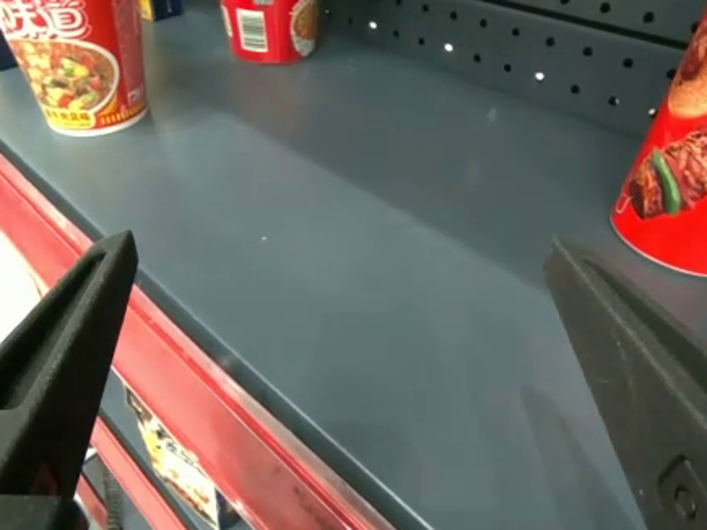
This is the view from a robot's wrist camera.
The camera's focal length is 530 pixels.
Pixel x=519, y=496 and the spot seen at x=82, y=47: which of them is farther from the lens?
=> the spot seen at x=82, y=47
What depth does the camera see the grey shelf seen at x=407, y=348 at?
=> 22.0 centimeters
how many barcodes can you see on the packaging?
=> just one
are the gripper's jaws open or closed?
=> the jaws are wide open with nothing between them.
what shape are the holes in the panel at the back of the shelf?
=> small and round
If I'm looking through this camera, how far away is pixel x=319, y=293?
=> 24.0 centimeters
